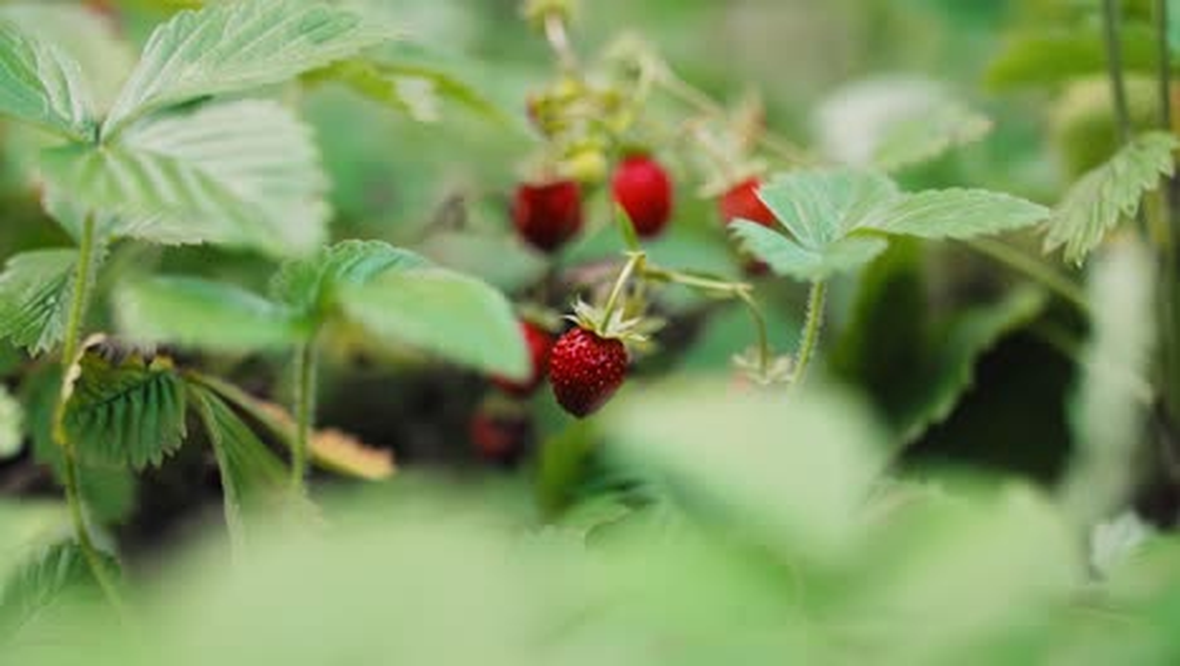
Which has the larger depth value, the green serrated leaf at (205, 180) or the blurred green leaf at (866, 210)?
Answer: The blurred green leaf is further away.
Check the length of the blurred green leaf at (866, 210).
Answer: I make the blurred green leaf at (866, 210) about 5.3 centimeters.
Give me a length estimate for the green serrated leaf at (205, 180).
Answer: Maybe 4.3 centimeters.
